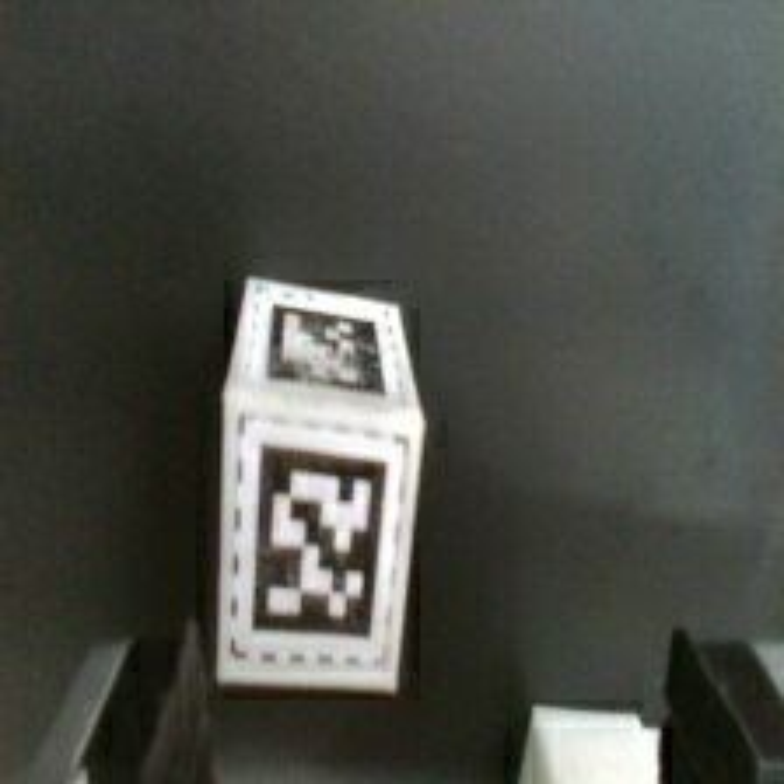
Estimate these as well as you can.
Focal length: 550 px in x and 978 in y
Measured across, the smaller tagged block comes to 3.0 cm.
